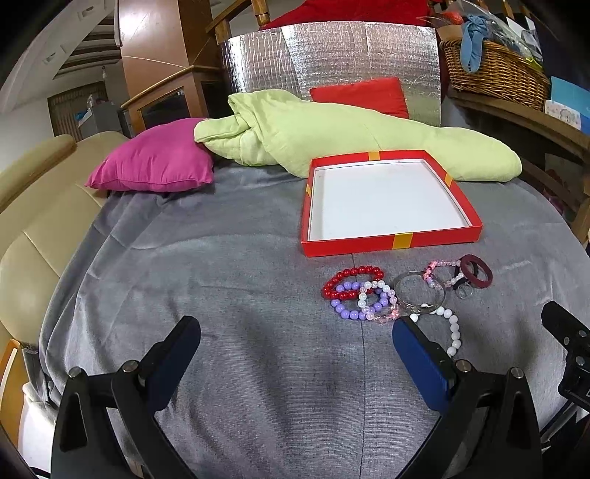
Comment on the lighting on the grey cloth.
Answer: The grey cloth is lit fairly evenly, and its wrinkles are easy to see.
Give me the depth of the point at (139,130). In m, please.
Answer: 0.794 m.
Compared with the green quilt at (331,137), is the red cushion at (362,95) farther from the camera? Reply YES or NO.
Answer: YES.
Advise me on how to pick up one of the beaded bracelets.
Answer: Grip it gently by a few beads and lift slowly so that it doesn't snag on the bracelets next to it.
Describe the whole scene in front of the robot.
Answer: A grey cloth covers a broad surface holding an open tray-like box, a group of bracelets, some pillows and a folded light green cloth. Black gripper fingers reach in from the bottom and right edges, with a cream padded seat on the left. Wooden furniture and a wicker basket stand in the background.
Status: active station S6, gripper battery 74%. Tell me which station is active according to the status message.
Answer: The active station is S6.
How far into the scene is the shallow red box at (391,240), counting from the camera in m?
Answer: 0.272 m.
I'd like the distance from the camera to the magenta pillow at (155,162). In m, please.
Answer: 0.475 m.
